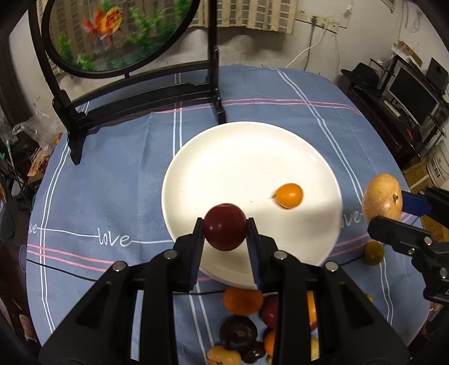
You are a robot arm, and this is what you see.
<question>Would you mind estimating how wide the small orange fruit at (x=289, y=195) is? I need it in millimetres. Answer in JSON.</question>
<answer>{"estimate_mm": 38}</answer>
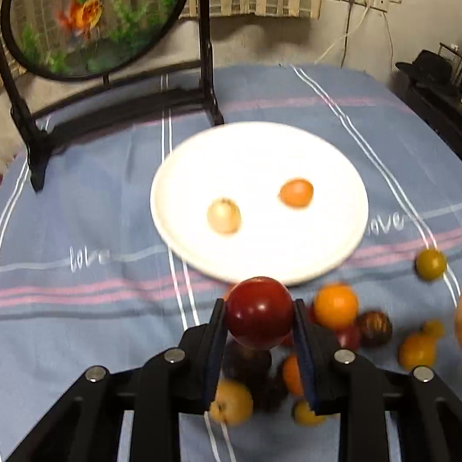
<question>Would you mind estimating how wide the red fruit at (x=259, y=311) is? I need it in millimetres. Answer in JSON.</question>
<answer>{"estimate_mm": 29}</answer>
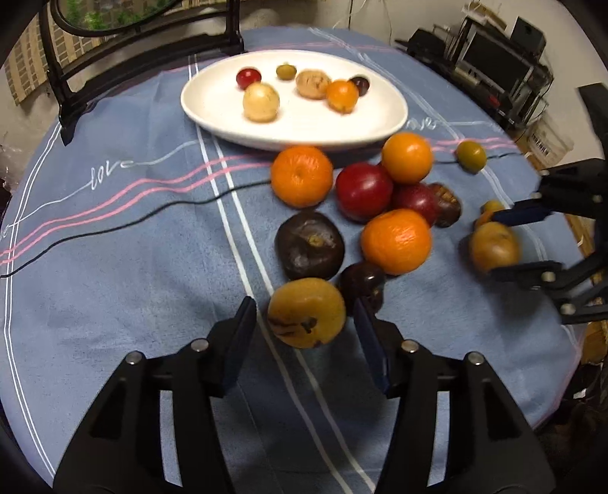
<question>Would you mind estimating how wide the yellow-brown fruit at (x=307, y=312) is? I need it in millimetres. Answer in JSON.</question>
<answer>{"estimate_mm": 40}</answer>
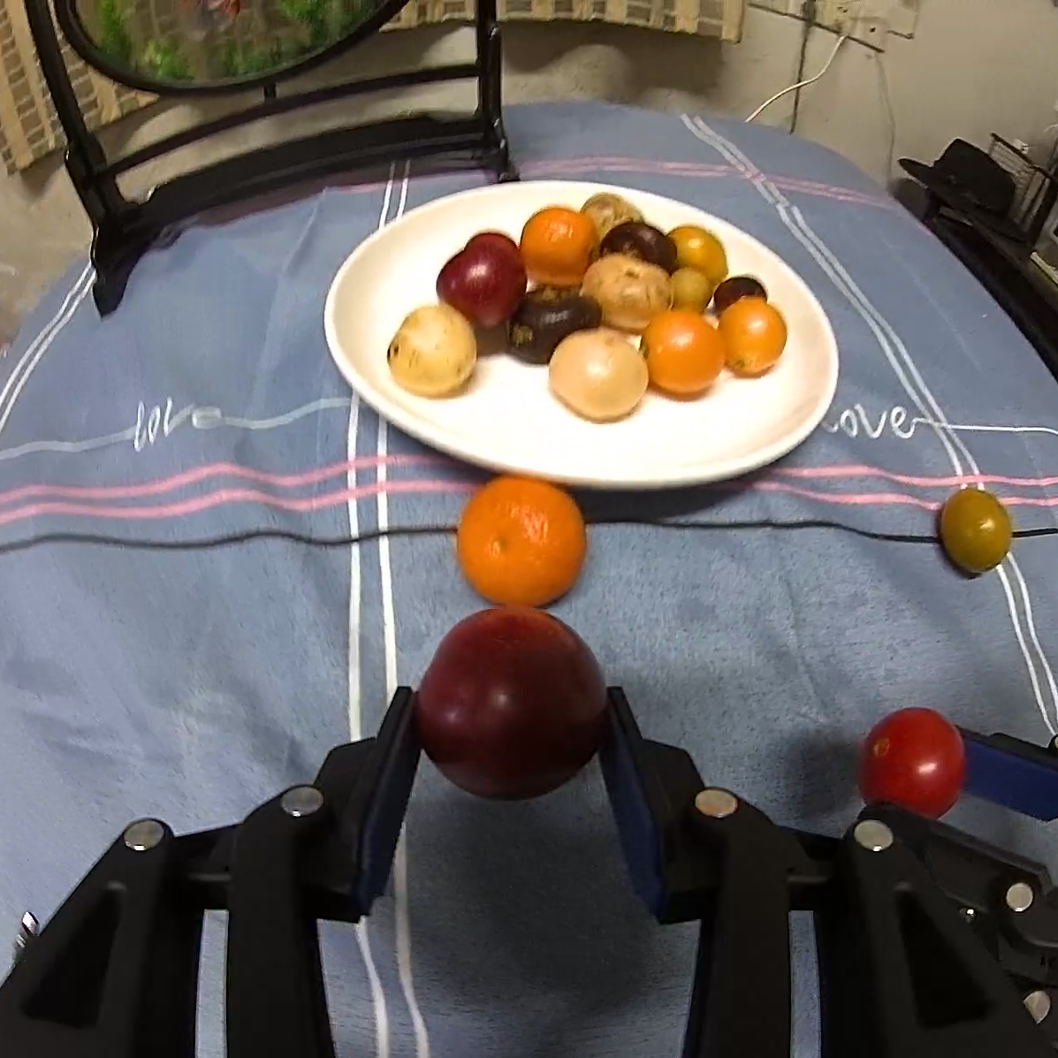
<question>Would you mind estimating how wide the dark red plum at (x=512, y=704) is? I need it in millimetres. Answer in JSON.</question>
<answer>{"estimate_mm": 38}</answer>
